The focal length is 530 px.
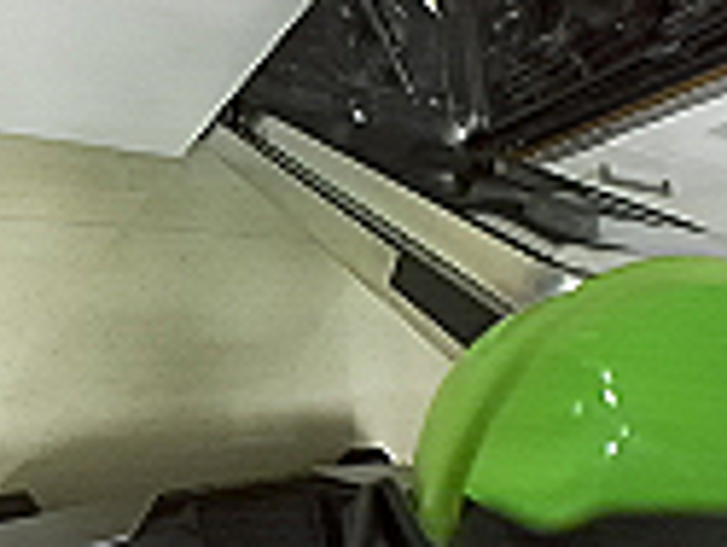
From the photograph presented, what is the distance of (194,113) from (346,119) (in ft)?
1.102

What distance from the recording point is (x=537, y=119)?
1.008 meters

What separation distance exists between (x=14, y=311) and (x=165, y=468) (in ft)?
1.118

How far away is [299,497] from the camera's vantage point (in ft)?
2.363

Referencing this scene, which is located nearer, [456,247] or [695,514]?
[695,514]

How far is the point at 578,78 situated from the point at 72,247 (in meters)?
0.898

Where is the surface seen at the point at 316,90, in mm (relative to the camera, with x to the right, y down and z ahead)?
(-84, -329, 945)

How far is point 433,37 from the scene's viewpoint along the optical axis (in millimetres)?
1144

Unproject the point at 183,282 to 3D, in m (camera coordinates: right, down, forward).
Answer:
(-0.317, 0.015, 0.905)

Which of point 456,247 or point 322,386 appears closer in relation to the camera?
point 456,247

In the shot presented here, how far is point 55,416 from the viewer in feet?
2.488

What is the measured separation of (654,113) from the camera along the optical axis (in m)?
0.866

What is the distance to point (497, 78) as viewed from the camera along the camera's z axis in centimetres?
108.7

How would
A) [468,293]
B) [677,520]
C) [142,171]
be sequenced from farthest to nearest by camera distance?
[142,171] > [468,293] > [677,520]

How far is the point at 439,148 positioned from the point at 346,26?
29.8 centimetres

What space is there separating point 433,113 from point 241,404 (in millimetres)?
688

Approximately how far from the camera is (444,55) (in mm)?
1145

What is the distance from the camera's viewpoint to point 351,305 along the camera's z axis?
1.111 metres

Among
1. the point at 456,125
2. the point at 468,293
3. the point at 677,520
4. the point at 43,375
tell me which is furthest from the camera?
the point at 456,125

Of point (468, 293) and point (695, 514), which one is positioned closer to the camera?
point (695, 514)

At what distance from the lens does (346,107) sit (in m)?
0.982

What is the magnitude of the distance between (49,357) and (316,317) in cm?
48.2

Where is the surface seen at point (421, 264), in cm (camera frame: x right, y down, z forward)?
(4.1, -0.6, 38.3)
